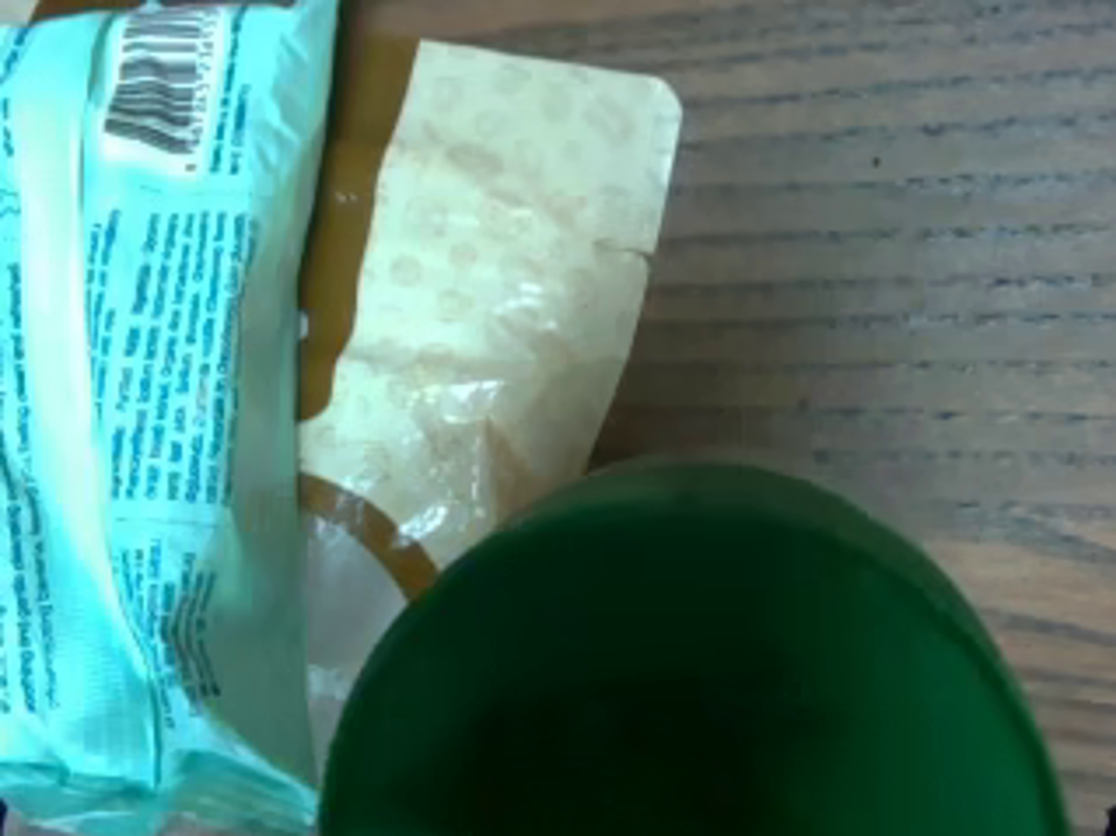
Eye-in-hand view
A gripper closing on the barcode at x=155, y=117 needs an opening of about 1.3 centimeters.
